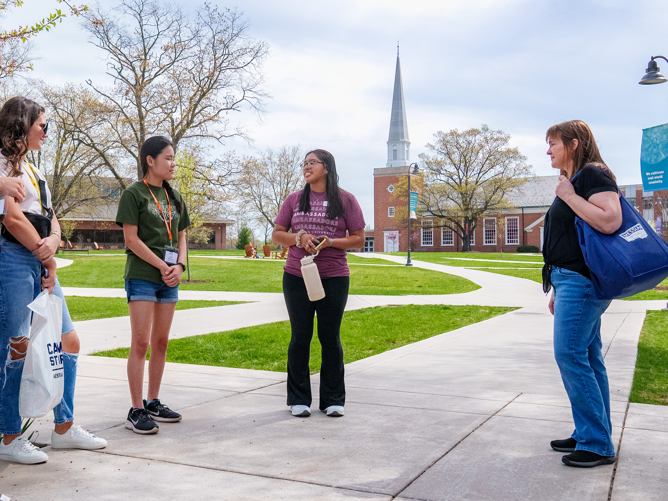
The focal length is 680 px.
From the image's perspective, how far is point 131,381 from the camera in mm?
4505

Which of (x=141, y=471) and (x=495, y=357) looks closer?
(x=141, y=471)

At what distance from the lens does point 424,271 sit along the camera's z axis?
28335 mm

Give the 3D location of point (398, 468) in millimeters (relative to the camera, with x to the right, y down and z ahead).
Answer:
(341, 1169, 3698)

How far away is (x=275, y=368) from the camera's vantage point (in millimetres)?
7024

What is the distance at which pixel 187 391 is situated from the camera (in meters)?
5.69

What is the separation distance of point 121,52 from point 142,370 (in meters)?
29.6

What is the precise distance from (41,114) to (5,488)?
1.98 m

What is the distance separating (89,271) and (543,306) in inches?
642

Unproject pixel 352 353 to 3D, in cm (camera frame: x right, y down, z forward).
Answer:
(21, 122, 813)

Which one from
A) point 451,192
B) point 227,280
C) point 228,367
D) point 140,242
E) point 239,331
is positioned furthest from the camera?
point 451,192

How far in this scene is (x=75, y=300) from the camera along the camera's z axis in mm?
14149

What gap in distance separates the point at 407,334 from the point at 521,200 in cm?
6999

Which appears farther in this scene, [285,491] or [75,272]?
[75,272]

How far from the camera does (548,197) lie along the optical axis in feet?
253

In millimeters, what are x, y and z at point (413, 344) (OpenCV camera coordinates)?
(1020, 1198, 8825)

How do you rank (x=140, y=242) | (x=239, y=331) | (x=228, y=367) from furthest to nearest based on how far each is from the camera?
(x=239, y=331), (x=228, y=367), (x=140, y=242)

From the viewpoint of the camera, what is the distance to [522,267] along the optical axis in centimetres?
3284

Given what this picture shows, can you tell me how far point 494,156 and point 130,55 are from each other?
140 feet

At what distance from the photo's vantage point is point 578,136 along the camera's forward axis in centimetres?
400

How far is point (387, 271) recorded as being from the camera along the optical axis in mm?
27960

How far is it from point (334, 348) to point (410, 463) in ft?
4.65

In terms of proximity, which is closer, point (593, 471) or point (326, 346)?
point (593, 471)
